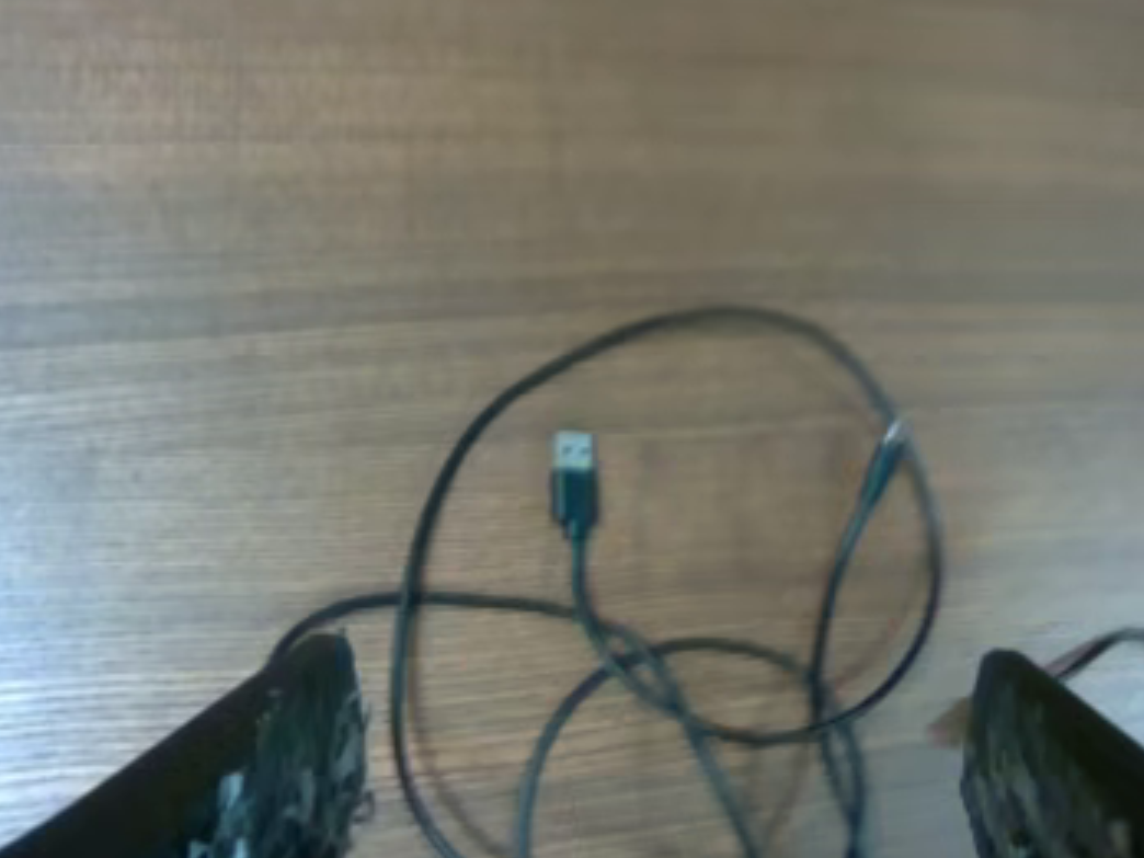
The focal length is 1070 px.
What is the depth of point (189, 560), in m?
0.31
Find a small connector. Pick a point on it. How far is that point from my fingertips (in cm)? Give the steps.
Where the fingertips would meet: at (668, 695), depth ≈ 9.5 cm
Small connector: at (570, 442), depth ≈ 34.8 cm
Forward = object depth − fingertip depth = 34.8 − 9.5 = 25.3 cm
Right of the fingertips ≈ -3.4 cm
Down from the fingertips ≈ 0.7 cm
Straight-line distance = √(forward² + right² + down²) = √(25.3² + (-3.4)² + 0.7²) = 25.5 cm
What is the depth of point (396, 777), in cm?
30.4
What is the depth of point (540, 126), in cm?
38.8
